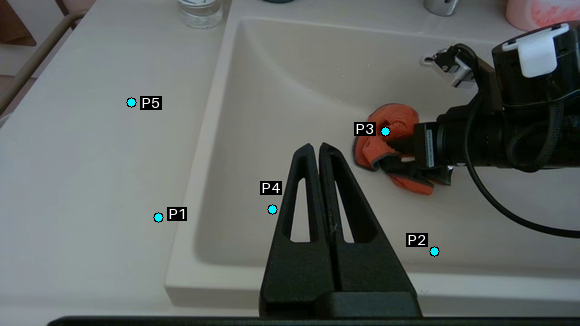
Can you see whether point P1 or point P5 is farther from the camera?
Point P5 is further away.
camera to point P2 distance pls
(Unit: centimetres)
Close to 36.5 centimetres.
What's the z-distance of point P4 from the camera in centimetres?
Maybe 33.5 centimetres.
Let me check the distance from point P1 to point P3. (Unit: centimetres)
About 29.8 centimetres apart.
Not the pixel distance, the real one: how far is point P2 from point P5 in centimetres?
That's roughly 42.0 centimetres.
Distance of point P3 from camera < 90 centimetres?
yes
